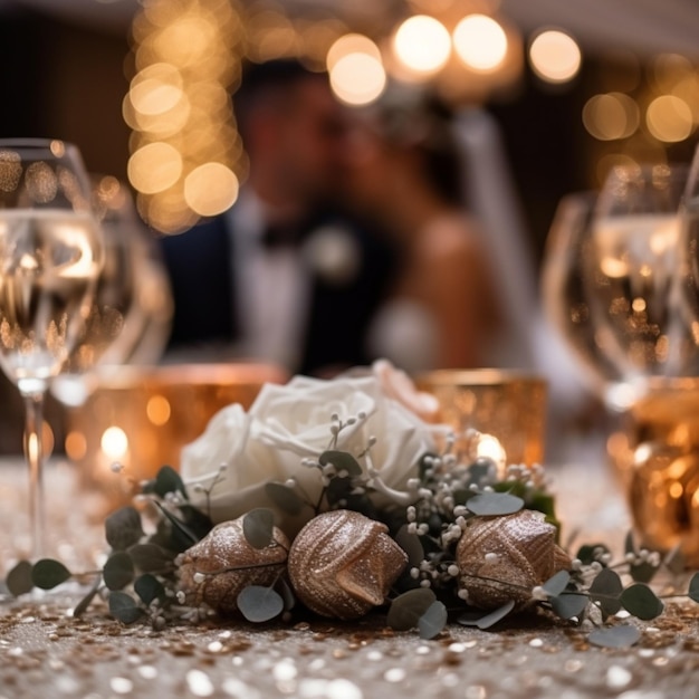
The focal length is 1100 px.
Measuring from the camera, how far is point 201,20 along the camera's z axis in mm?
5215

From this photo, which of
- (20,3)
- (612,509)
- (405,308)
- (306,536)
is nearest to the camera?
(306,536)

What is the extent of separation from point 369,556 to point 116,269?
626mm

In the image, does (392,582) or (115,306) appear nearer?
(392,582)

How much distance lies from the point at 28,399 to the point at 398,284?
2350mm

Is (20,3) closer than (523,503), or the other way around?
(523,503)

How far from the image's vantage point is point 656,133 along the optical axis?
530cm

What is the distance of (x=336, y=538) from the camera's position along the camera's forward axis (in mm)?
536

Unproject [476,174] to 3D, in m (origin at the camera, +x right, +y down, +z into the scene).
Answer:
(0.41, -0.56, 3.52)

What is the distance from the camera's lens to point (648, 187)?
85 centimetres

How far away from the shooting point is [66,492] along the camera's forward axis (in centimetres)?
127

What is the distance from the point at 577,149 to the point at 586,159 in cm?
8

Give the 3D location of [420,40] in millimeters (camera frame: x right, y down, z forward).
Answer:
(190, -826, 2939)

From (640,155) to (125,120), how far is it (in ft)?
8.54

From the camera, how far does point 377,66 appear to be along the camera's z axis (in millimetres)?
4488

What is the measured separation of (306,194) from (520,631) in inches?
97.0

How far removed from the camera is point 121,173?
18.5 feet

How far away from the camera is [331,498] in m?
0.59

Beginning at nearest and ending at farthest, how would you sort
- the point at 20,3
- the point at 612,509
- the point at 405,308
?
the point at 612,509, the point at 405,308, the point at 20,3

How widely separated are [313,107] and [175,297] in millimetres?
819

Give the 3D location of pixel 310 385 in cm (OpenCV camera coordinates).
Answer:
(-2, 2, 65)

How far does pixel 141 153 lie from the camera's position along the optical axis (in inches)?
217

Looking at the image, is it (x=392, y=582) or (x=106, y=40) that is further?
(x=106, y=40)
